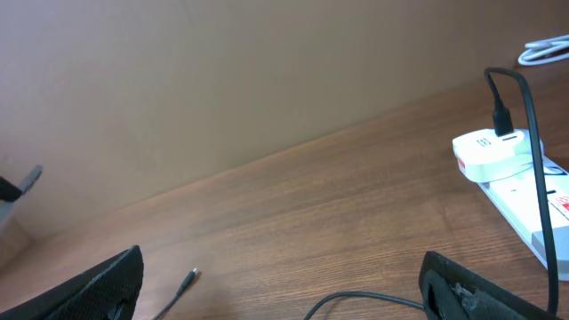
**which one is more distant point column 279, row 247 or point column 114, row 150**
point column 114, row 150

**How far does the camera sit from point column 478, row 190, in mm?**
320

**Please determine how far apart point column 50, row 277 and point column 279, row 247 are. [mm]**
556

